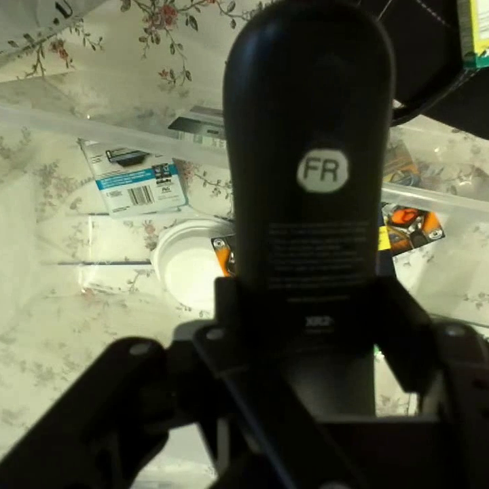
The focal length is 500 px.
Operator: If things can only be pushed rightward in the camera's view, which of the barcode seen at (x=140, y=194) or the white sticker seen at (x=321, y=172) should be pushed to widen the gap between them?
Robot: the white sticker
Operator: If the arm picks up objects in order from the right of the image to the left, which does it grab first, the white sticker seen at (x=321, y=172) or the barcode seen at (x=140, y=194)?
Robot: the white sticker
Operator: Would a camera move just long enough to touch the barcode seen at (x=140, y=194) be too short to touch the white sticker seen at (x=321, y=172)?
Robot: no
